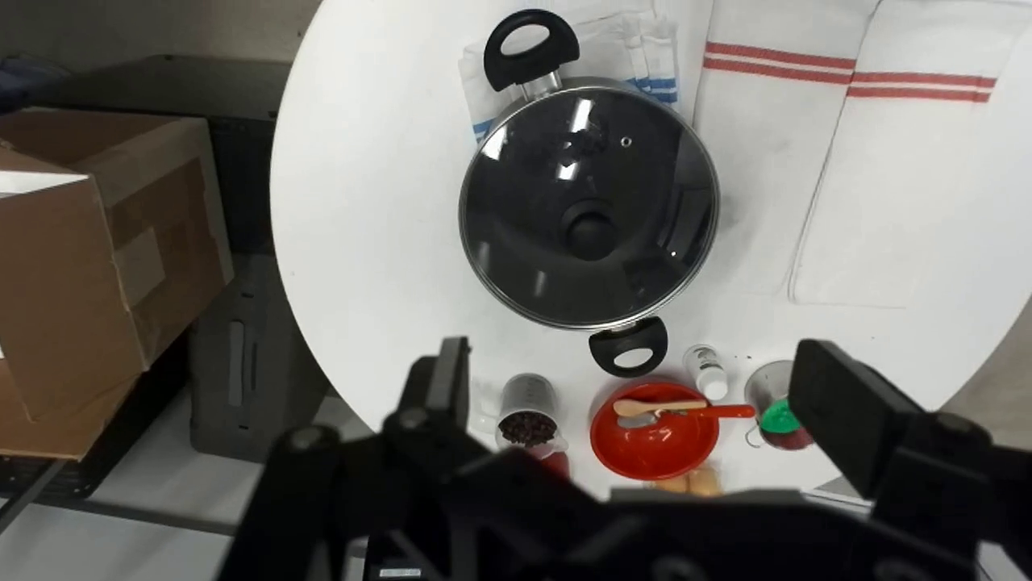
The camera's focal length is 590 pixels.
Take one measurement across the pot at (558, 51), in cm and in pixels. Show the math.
Actual size ~ 24.6 cm
Edge pixels: (506, 304), (644, 93)
Size in pixels = sqrt((644 - 506)**2 + (304 - 93)**2) = 252 px
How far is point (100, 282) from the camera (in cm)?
70.8
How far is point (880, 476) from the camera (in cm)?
12.5
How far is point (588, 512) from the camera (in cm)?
8.5
